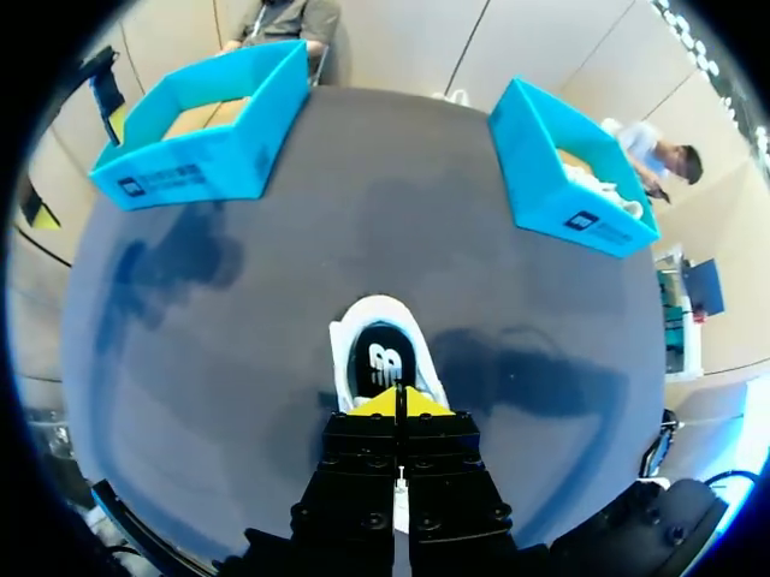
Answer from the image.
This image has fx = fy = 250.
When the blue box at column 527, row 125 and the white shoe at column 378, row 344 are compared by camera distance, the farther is the blue box.
